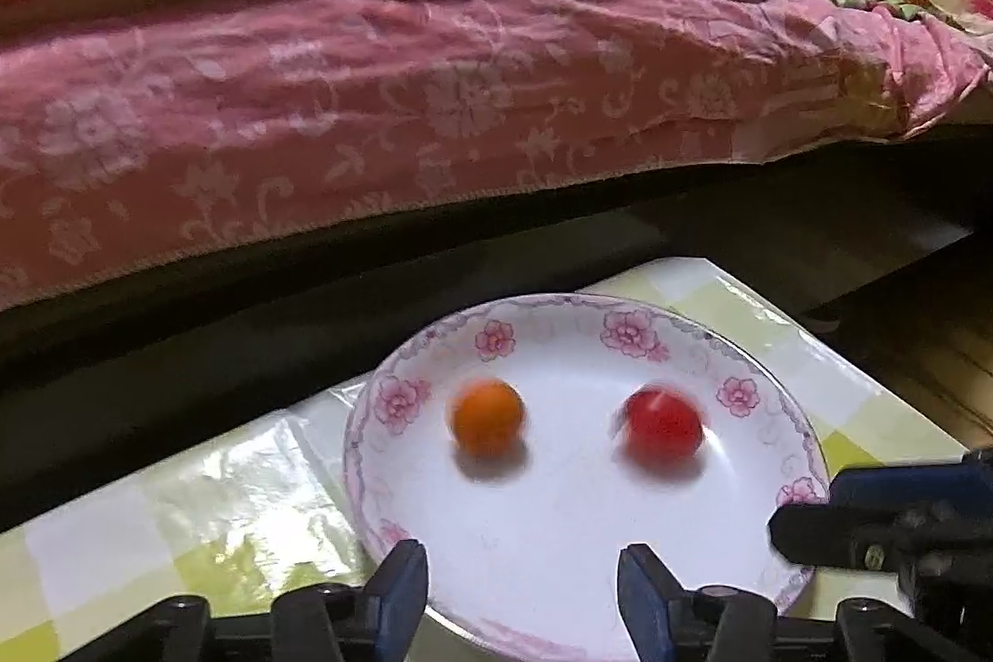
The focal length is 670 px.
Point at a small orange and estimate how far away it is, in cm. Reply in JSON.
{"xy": [484, 413], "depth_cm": 26.1}
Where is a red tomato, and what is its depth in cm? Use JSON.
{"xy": [662, 429], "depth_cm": 26.5}
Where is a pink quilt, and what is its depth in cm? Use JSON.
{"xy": [34, 156], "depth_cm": 18.9}
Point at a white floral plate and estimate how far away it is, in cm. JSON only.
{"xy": [524, 538], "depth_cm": 24.6}
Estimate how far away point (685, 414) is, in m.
0.267
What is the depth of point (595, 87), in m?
0.315
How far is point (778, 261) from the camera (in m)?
0.481
